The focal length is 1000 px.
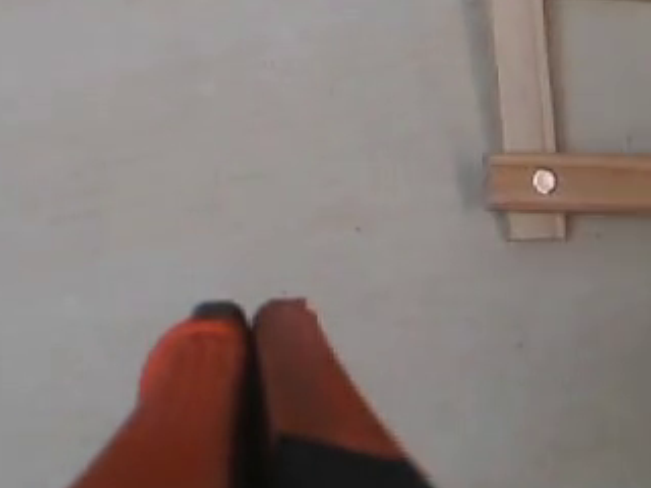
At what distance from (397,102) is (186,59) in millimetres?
70

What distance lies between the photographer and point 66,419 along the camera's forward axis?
0.286 meters

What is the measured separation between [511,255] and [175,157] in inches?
4.34

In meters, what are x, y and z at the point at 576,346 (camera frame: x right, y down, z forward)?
(0.077, 0.031, 0.326)

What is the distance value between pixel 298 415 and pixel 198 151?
22.0 cm

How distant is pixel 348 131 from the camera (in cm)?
31.7

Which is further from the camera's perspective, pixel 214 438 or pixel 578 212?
pixel 578 212

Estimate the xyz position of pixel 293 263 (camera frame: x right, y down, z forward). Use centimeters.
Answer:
(-1.0, 0.6, 30.7)

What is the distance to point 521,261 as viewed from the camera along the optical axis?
0.326m

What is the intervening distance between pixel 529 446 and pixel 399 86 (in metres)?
0.116

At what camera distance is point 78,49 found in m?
0.298

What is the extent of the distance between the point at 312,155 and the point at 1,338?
0.107 m

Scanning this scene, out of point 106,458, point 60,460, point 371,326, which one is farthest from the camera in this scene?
point 371,326

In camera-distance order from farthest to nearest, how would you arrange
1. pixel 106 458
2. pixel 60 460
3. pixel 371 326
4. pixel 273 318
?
pixel 371 326
pixel 60 460
pixel 273 318
pixel 106 458

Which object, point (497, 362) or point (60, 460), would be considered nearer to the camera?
point (60, 460)

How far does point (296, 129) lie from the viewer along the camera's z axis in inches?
12.31

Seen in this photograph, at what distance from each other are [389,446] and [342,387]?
0.010m

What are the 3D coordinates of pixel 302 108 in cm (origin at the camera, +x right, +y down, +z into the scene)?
(-0.7, -4.2, 31.4)

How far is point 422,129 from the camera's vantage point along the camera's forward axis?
1.061 ft

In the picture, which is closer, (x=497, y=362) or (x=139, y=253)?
(x=139, y=253)

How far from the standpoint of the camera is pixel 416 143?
1.057 ft

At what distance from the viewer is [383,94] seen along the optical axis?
0.321 meters

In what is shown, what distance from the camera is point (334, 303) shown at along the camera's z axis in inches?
12.14
